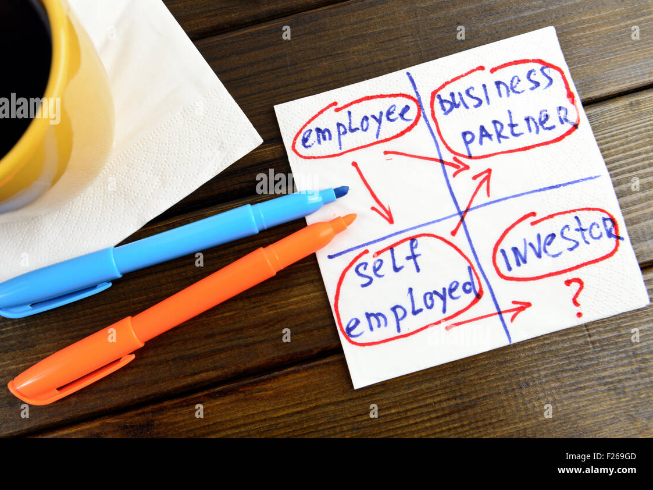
**I'd like the distance from the camera to the folded napkin at (144, 139).**
Roughly 23.8 centimeters.

**What is the distance between the camera and the blue marker pen at (145, 253)?**
Roughly 22.9 centimeters.

